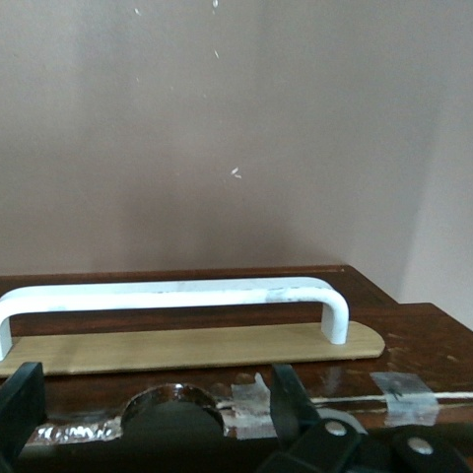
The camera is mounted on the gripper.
How far off is the white handle near [160, 302] from the hand's fingertips? -> 1.4 inches
